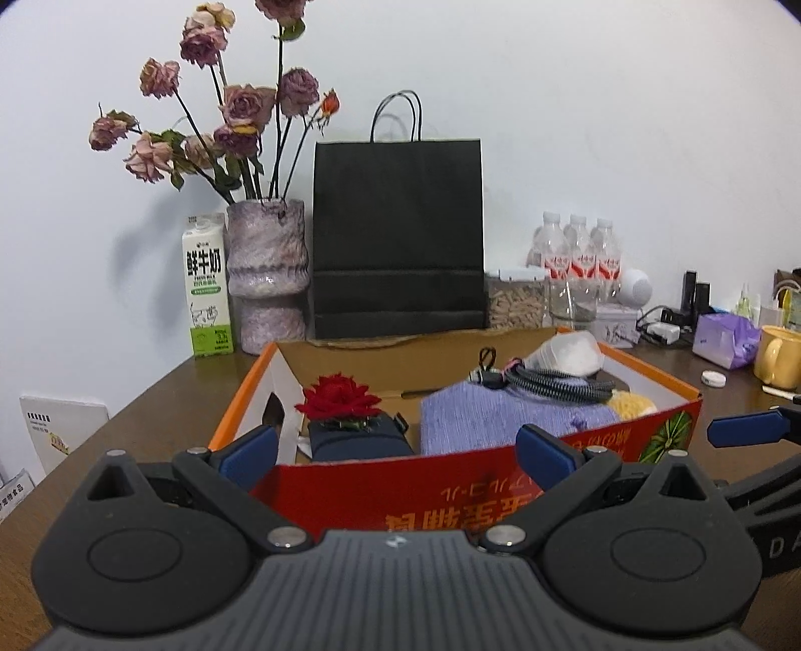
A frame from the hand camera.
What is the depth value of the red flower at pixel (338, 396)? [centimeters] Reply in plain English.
The red flower at pixel (338, 396) is at a depth of 25.4 cm.
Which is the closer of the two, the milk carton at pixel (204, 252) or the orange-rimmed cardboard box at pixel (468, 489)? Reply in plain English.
Between the milk carton at pixel (204, 252) and the orange-rimmed cardboard box at pixel (468, 489), the one closer to the camera is the orange-rimmed cardboard box.
